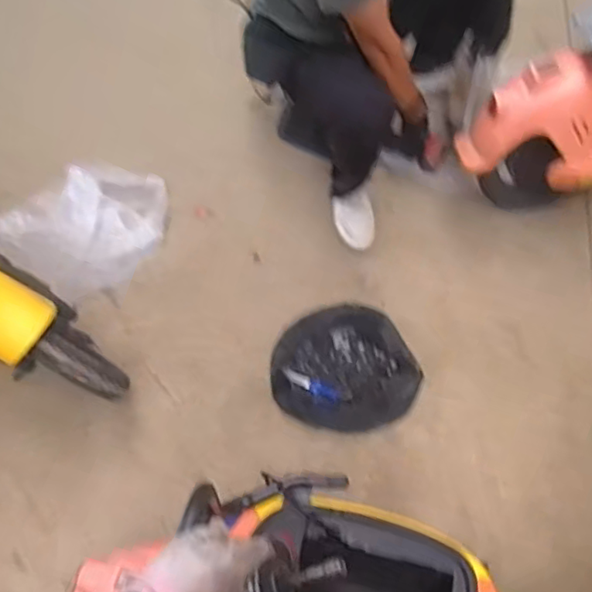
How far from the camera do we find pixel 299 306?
1.49m

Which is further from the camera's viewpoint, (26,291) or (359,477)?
(359,477)

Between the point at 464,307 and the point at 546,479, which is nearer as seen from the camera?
the point at 546,479

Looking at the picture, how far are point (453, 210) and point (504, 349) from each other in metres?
0.38

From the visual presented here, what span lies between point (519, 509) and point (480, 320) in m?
0.45

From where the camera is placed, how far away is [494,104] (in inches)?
50.46

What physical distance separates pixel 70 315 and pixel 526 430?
1.04m

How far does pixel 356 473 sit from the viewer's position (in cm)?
132.1

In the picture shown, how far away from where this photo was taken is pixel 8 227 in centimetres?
158.3

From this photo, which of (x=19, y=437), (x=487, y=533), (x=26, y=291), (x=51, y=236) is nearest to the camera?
(x=26, y=291)

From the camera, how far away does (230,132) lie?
5.618 ft

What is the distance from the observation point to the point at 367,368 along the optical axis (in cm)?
140.7

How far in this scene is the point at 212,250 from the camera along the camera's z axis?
1583 millimetres

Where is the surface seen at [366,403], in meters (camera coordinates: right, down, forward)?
(0.168, 0.255, 1.356)

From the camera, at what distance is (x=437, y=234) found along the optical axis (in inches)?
58.87

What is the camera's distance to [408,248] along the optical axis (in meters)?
1.51

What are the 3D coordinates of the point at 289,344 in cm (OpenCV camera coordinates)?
(-1.2, 12.2, 143.3)

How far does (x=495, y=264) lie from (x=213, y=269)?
0.71 meters

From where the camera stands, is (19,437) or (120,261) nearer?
(19,437)

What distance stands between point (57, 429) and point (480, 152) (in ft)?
3.79

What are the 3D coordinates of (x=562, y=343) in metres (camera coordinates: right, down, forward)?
(0.640, 0.113, 1.356)

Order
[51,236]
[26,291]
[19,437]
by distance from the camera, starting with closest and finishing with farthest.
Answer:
[26,291], [19,437], [51,236]

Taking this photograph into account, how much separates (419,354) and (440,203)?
395 mm
